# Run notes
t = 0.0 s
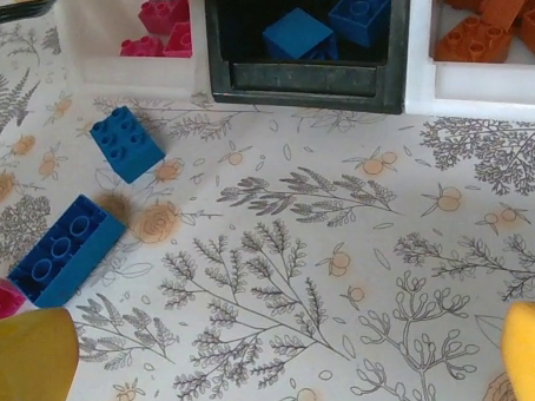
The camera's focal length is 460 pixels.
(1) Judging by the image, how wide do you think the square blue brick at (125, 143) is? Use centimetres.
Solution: 3.2cm
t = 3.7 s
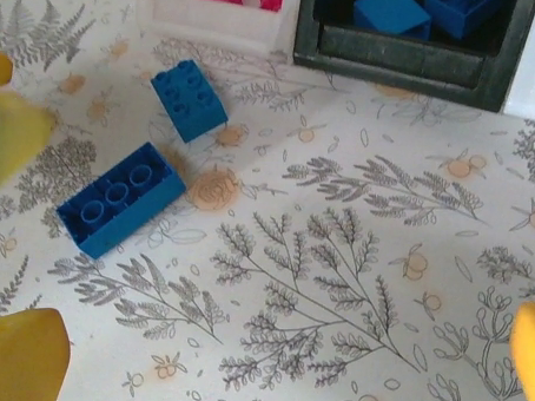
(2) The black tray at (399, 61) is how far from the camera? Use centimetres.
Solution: 25.5cm
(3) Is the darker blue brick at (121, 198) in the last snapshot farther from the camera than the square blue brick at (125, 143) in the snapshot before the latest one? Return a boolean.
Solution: False
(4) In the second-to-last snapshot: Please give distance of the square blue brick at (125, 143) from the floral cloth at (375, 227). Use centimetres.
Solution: 17.3cm
